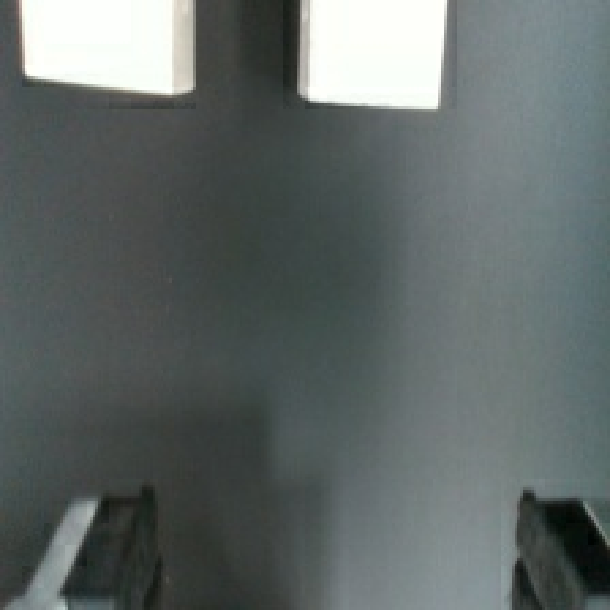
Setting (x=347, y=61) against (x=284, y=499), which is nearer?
(x=347, y=61)

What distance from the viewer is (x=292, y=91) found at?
4.91 inches

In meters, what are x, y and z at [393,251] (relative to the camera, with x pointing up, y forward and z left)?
(0.009, 0.136, -0.027)

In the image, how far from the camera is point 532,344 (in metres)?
0.146

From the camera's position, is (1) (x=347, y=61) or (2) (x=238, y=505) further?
(2) (x=238, y=505)

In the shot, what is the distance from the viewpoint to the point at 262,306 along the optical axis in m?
0.134

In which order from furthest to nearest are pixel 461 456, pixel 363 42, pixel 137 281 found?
pixel 461 456, pixel 137 281, pixel 363 42

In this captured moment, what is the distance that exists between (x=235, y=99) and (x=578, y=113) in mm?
106

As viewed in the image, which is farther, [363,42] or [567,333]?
[567,333]

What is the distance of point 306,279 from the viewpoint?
0.134 metres

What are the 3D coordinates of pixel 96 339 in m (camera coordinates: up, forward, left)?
(-0.007, 0.130, 0.064)

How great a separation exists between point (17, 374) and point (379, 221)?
11.2cm

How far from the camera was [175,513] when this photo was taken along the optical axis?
0.464 feet

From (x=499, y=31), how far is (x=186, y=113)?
0.093m

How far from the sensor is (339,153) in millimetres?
129

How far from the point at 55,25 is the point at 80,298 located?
5.3 cm

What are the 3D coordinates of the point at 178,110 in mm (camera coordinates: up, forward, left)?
(30, 122, 37)

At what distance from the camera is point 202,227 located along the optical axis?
128mm

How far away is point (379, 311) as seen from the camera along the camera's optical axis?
13.9cm

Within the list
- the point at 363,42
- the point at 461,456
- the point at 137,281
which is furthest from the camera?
the point at 461,456

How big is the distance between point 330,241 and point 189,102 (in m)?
0.047

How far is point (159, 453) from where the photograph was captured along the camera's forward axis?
138 mm

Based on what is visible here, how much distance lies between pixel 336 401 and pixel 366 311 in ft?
0.064
